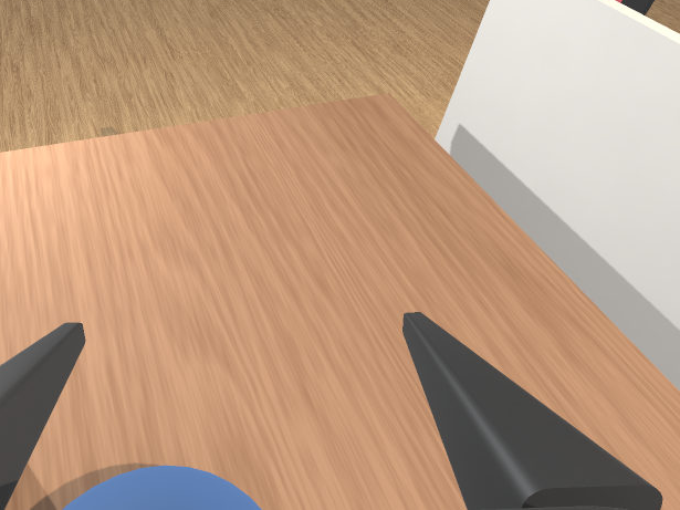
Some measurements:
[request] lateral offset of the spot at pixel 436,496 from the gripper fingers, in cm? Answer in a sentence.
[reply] The off-center distance of the spot at pixel 436,496 from the gripper centerline is 10.7 cm right.
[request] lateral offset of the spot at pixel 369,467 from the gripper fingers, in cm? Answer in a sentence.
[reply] The off-center distance of the spot at pixel 369,467 from the gripper centerline is 6.8 cm right.
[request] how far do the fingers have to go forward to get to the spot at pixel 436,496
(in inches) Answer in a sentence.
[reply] Along the gripper's pointing direction, the spot at pixel 436,496 lies ahead of the fingertips by 4.0 in.
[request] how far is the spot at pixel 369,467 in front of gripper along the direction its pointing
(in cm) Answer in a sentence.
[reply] To be level with the spot at pixel 369,467, the gripper must still advance 11.3 cm.
